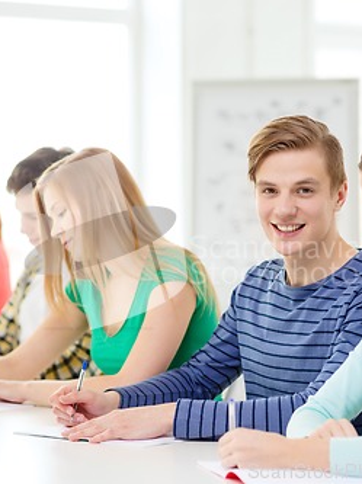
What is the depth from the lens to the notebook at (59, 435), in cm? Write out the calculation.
Opposite edges: (15, 430), (169, 443)
True size parallel to the image plane ≈ 31.2 cm
Size in pixels = sqrt((169 - 15)^2 + (443 - 430)^2) = 155 px
Focal length ≈ 1050 px
Depth = focal length * true size / size in pixels = 1050 * 31.2 / 155 = 211.4 cm
